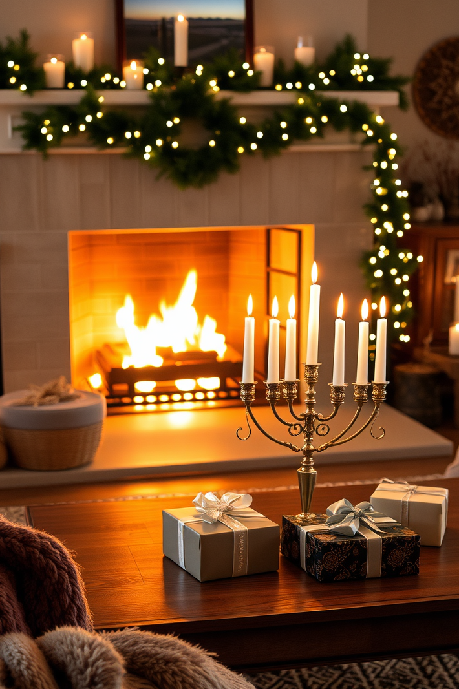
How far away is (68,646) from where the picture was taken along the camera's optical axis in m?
0.96

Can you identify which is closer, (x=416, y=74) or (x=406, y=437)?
(x=406, y=437)

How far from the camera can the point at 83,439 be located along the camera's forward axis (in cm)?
362

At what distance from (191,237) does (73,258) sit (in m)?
0.69

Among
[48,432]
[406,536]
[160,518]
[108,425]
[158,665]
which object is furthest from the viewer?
[108,425]

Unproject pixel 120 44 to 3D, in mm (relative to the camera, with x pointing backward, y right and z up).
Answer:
(-4095, -480, 1318)

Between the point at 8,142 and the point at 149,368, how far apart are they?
48.9 inches

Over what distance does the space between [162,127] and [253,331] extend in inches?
91.7

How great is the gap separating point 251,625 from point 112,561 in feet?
1.26

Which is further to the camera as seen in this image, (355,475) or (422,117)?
(422,117)

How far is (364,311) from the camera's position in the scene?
1792 millimetres

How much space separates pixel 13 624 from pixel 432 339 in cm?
382

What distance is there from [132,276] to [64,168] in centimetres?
91

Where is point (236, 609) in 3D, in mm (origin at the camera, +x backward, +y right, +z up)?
(-1636, 12, -474)

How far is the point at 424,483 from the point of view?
9.05 feet

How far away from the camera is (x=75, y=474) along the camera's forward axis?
11.9 ft

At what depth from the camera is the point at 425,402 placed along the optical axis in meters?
4.48

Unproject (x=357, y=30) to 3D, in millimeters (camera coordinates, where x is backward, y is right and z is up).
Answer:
(-4355, 593, 1462)

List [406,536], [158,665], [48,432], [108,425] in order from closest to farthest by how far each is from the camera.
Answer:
[158,665]
[406,536]
[48,432]
[108,425]

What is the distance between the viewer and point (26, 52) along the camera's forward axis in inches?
153

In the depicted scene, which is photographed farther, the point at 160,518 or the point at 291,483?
the point at 291,483

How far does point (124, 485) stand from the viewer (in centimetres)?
362

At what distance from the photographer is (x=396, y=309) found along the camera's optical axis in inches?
168
